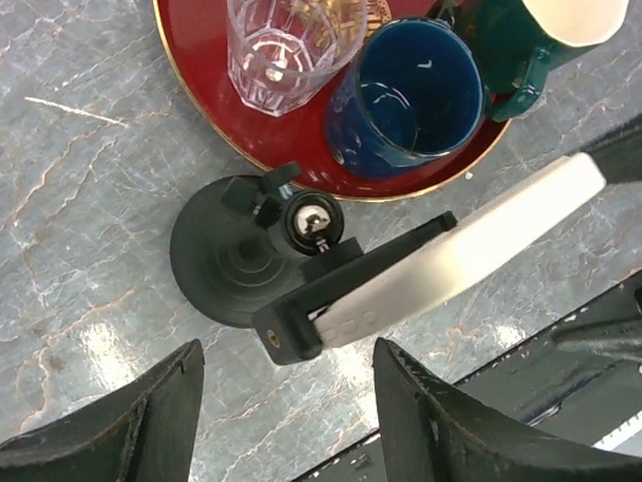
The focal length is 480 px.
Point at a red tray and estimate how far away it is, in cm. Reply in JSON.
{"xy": [191, 20], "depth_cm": 34.7}
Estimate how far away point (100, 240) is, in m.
0.335
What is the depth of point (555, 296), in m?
0.420
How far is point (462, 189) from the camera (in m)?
0.400
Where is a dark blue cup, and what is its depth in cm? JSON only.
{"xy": [406, 104], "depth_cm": 37.1}
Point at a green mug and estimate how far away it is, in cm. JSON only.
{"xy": [521, 37], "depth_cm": 29.9}
